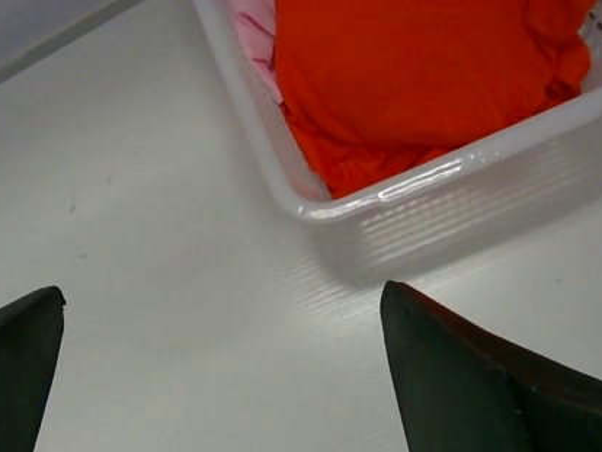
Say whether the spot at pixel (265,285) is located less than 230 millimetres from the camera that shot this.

nope

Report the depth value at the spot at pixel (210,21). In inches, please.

about 17.3 inches

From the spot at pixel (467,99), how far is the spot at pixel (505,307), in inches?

about 6.0 inches

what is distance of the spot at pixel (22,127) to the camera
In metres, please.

about 0.578 metres

